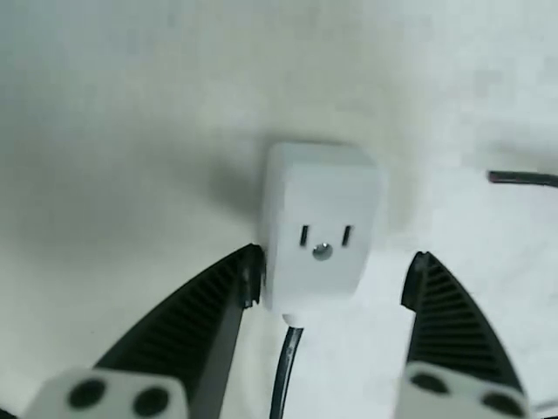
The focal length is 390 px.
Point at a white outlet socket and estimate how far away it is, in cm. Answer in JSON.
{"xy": [321, 227], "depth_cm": 11.3}
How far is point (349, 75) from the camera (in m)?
0.111
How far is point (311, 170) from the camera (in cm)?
10.6
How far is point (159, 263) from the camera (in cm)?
14.7
